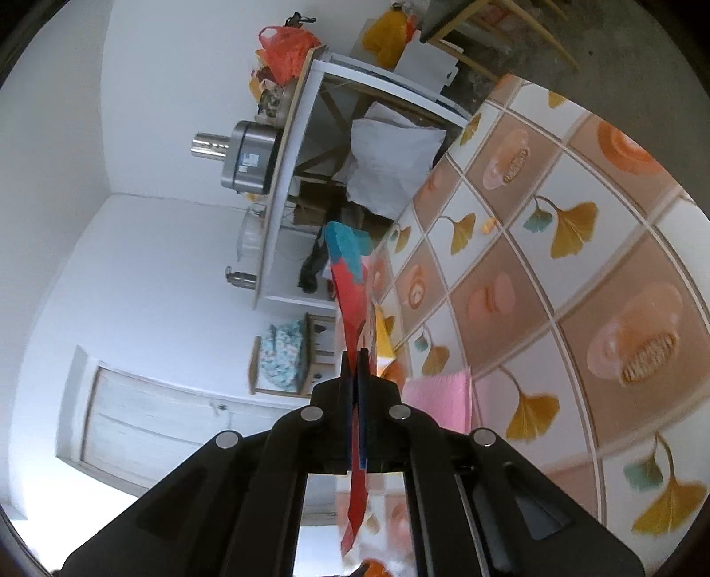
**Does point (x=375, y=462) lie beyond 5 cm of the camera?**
yep

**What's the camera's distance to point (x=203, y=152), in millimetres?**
roughly 816 mm

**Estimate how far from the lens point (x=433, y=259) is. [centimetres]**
roughly 32.0 cm

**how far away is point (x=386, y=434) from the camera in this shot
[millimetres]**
roughly 73 mm

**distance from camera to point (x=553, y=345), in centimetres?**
roughly 14.6 cm

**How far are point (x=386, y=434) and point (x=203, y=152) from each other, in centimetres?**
roughly 110.1 cm

